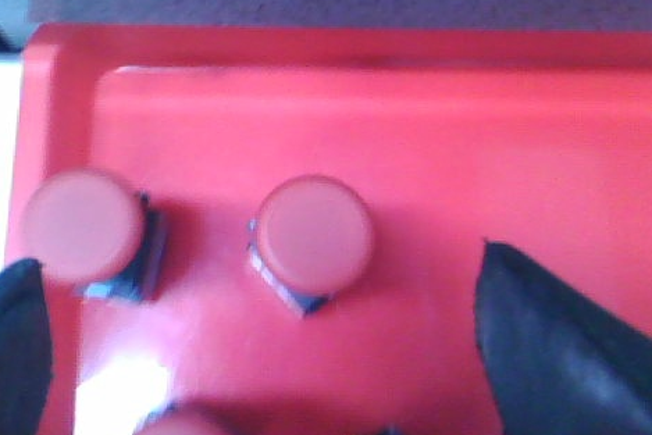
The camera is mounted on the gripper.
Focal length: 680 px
(1) How far do I shift left or right to line up with the red button seen at (x=84, y=217) (inches)? Reply in plain English.
Solution: To be in line with the red button seen at (x=84, y=217), the fingertips should slide 2.3 inches left.
(2) Align with the red tray seen at (x=556, y=146): left or right? Reply in plain English.
Solution: Relative to my fingers, the red tray seen at (x=556, y=146) is on my right.
(3) In the approach direction, what's the distance between the fingertips and the red tray seen at (x=556, y=146) (inches)? Reply in plain English.
Solution: Along the tool axis, the red tray seen at (x=556, y=146) sits beyond the tool tip by 7.1 inches.
(4) If the gripper moves 2 inches in the direction it points, is it still short of the red button seen at (x=84, y=217), or not? Reply YES or NO.
Solution: YES
